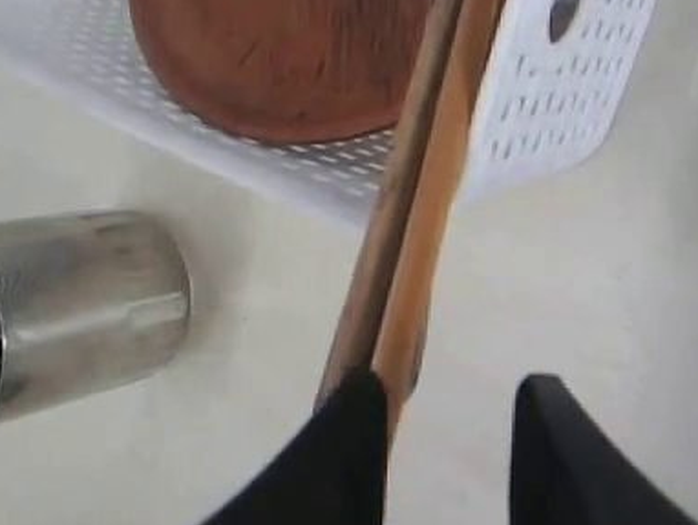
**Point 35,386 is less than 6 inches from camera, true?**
No.

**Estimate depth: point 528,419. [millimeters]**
102 millimeters from the camera.

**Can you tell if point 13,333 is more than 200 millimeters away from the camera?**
Yes.

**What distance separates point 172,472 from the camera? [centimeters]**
About 37.2 centimeters from the camera.

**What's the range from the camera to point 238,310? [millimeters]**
Depth: 339 millimeters.

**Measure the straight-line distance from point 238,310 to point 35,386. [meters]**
Roughly 0.074 meters in a straight line.

